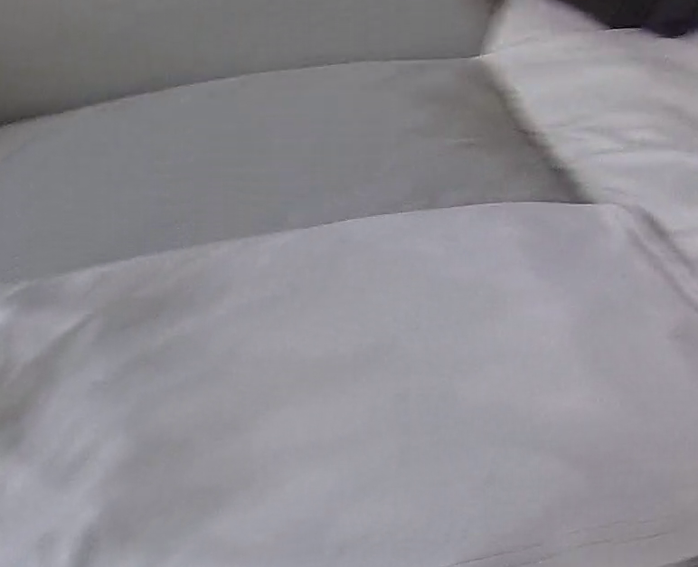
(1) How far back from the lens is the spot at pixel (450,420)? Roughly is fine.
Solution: 29 centimetres.
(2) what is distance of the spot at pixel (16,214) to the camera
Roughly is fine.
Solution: About 48 centimetres from the camera.
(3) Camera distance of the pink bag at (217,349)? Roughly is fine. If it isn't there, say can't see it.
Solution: can't see it
